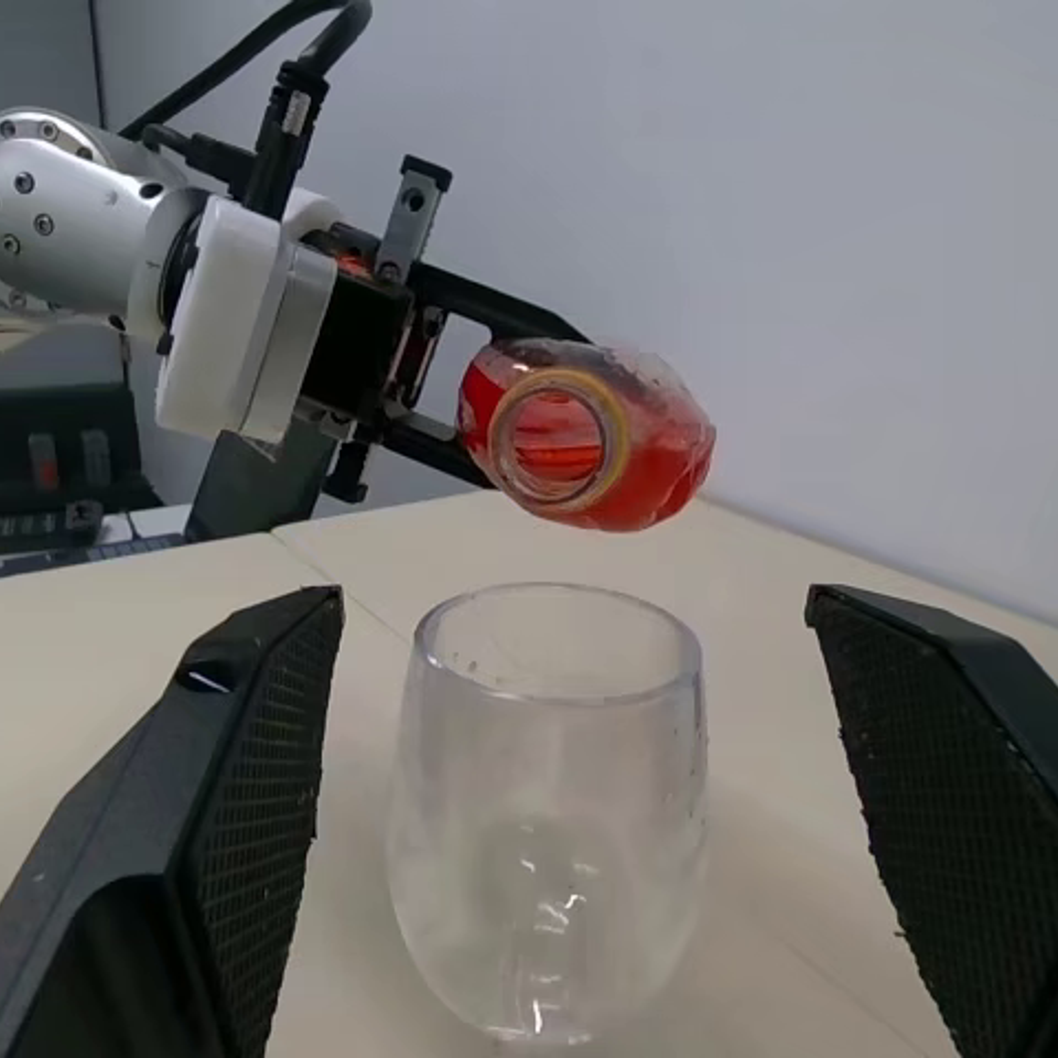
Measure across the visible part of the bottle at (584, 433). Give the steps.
Physical span ≈ 4.1 cm
Endpoints: (569, 522), (599, 346)
Span in pixels = √((599 - 569)² + (522 - 346)²) = 179 px
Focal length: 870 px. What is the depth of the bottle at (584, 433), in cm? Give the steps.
Depth = focal length × physical span / span in pixels = 870 × 4.1 / 179 = 19.9 cm
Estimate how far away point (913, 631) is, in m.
0.082
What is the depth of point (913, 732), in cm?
7.9
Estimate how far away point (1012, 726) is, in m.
0.066
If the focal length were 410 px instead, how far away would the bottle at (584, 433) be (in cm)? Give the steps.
Depth = focal length × physical span / span in pixels = 410 × 4.1 / 179 = 9.4 cm
